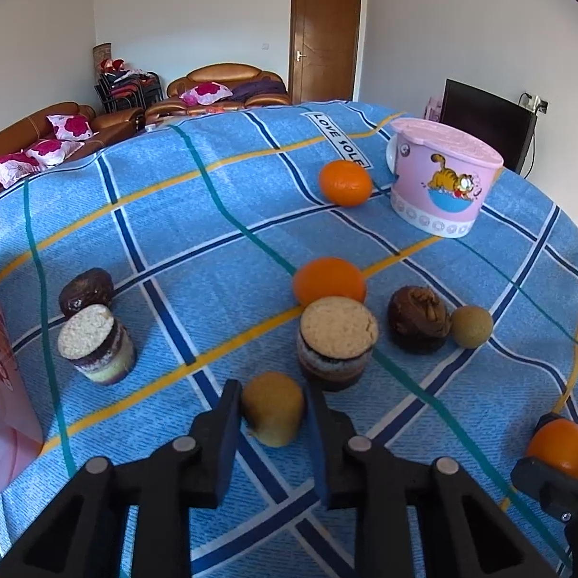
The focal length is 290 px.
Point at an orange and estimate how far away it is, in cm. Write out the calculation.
Position in the image: (321, 278)
Opposite edges: (292, 283), (364, 278)
Apparent span = sqrt((364 - 292)**2 + (283 - 278)**2) = 72 px
True span ~ 3.8 cm
Depth = focal length * true span / apparent span = 290 * 3.8 / 72 = 15.3 cm
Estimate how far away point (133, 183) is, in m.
0.200
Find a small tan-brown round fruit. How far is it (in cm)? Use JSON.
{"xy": [273, 399], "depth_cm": 10.7}
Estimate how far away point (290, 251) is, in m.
0.191
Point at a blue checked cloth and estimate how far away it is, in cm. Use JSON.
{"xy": [202, 216], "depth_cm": 21.9}
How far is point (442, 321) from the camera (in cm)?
13.3
